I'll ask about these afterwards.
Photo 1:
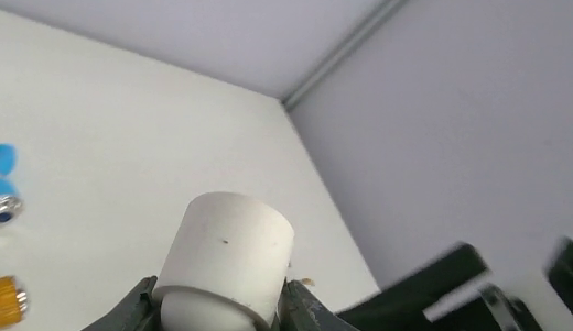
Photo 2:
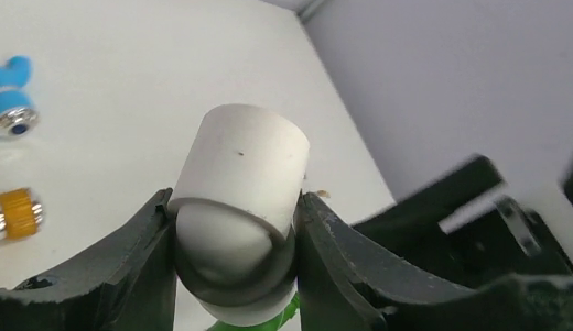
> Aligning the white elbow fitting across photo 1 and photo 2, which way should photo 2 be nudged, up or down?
down
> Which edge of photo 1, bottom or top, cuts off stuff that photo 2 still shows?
bottom
